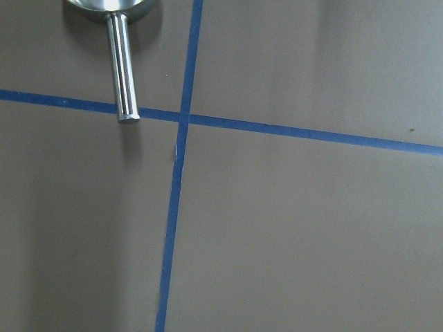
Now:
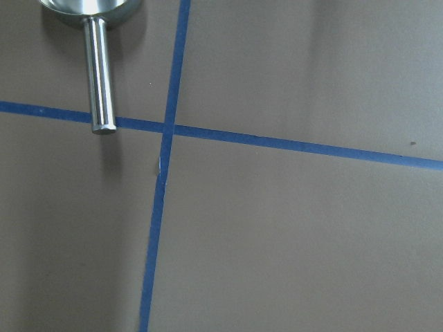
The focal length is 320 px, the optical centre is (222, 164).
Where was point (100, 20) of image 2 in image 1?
[122, 16]
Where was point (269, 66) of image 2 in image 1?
[278, 58]
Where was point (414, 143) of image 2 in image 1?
[413, 130]
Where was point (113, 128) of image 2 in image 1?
[137, 117]
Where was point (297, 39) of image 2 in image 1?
[305, 31]
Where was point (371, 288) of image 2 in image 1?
[372, 264]
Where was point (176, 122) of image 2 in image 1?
[191, 112]
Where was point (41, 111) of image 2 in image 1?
[64, 102]
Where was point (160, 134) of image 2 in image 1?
[177, 123]
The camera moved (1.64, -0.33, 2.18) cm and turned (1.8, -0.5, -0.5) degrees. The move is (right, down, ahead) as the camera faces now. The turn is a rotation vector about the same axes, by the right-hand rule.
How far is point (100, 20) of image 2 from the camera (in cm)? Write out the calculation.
In image 1: (122, 16)
Lens distortion: small
Without the rotation = (122, 16) rotated by (-1.8, 0.5, 0.5) degrees = (128, 28)
Parallax in x = 128 - 100 = 28 px
Pixels from centre = 128 - 222 = -94 px
Depth = (focal length * move right - pixels from centre * move ahead) / parallax = (320 * 1.64 - (-94) * 2.18) / 28 = (524.8 - (-204.92)) / 28 = 729.72 / 28 = 26.1 cm
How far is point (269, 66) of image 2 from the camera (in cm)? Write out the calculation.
In image 1: (278, 58)
Lens distortion: small
Without the rotation = (278, 58) rotated by (-1.8, 0.5, 0.5) degrees = (281, 69)
Parallax in x = 281 - 269 = 12 px
Pixels from centre = 281 - 222 = 59 px
Depth = (focal length * move right - pixels from centre * move ahead) / parallax = (320 * 1.64 - 59 * 2.18) / 12 = (524.8 - 128.62) / 12 = 396.18 / 12 = 33.0 cm
